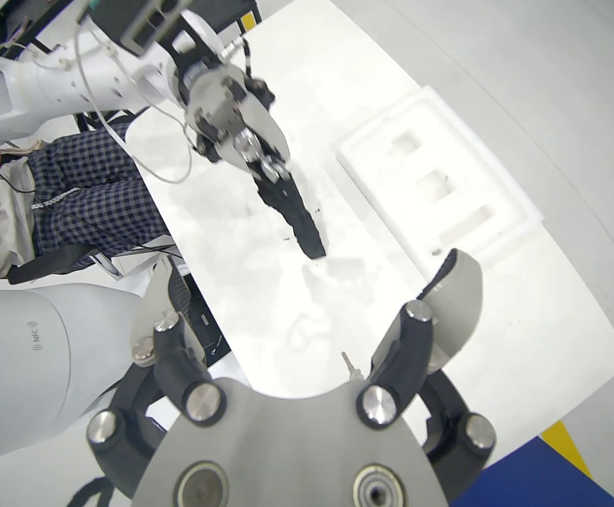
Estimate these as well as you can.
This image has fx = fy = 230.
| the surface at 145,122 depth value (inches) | 21.0 |
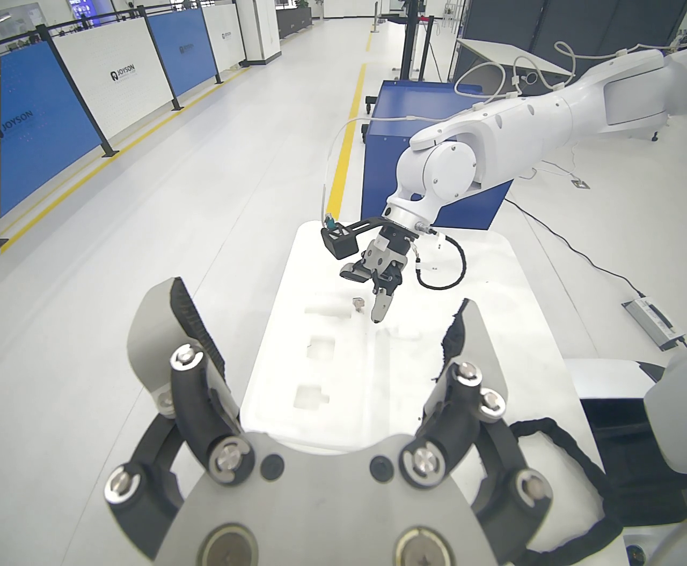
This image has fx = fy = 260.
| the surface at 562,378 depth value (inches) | 17.8 |
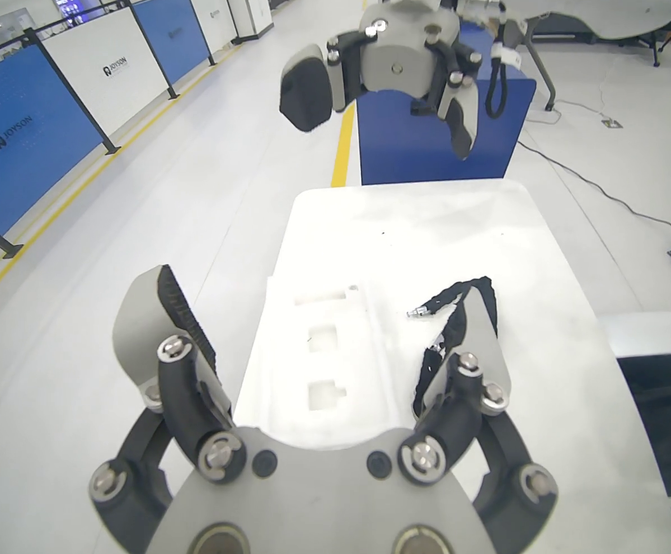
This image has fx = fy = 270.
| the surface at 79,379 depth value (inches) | 45.6 |
